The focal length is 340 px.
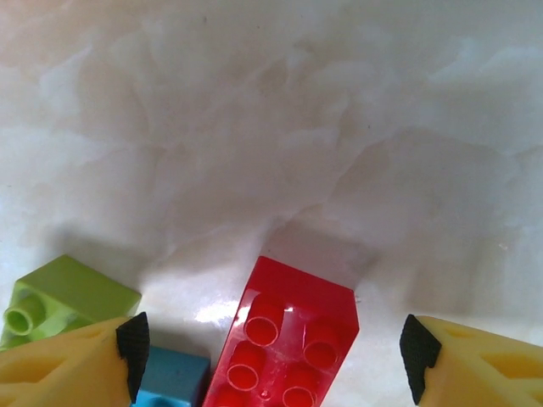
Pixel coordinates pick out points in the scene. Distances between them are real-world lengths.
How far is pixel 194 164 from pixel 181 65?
2.8 centimetres

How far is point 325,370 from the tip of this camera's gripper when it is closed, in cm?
1.7

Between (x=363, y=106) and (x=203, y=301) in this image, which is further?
(x=203, y=301)

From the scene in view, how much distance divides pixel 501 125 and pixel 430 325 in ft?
0.176

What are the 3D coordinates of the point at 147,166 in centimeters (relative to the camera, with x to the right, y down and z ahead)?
(-3.8, -1.2, 10.2)

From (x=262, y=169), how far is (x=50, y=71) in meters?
0.070

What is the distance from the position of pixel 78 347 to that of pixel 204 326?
4.9 centimetres

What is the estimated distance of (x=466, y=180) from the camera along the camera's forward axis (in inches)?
3.51

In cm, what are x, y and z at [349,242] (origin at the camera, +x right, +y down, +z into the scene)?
(2.3, 1.0, 9.9)

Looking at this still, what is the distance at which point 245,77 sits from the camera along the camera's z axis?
90 mm

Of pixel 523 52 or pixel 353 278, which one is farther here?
pixel 353 278

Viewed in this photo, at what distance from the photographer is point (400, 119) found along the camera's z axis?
3.44 inches

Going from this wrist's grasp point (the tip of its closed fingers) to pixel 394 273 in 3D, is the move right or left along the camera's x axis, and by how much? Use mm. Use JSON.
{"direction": "right", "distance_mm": 36}

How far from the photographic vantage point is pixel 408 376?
9.0cm

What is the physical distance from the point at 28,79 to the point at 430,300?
0.139 m

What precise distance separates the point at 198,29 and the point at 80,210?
2.72 inches

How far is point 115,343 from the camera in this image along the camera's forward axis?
0.077 m

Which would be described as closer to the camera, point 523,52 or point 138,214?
point 523,52

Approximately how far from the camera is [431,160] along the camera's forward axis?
0.089 metres

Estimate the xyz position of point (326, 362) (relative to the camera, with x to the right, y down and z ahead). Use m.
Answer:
(0.014, 0.040, 0.086)

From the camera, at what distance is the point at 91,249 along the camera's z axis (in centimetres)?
11.3

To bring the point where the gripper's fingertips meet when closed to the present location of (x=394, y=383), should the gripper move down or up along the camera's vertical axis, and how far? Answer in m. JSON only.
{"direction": "down", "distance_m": 0.024}

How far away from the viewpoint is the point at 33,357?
7.0 centimetres

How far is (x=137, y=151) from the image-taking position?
0.331ft

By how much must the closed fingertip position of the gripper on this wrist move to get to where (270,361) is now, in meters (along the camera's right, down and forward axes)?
(-0.001, 0.008, -0.001)
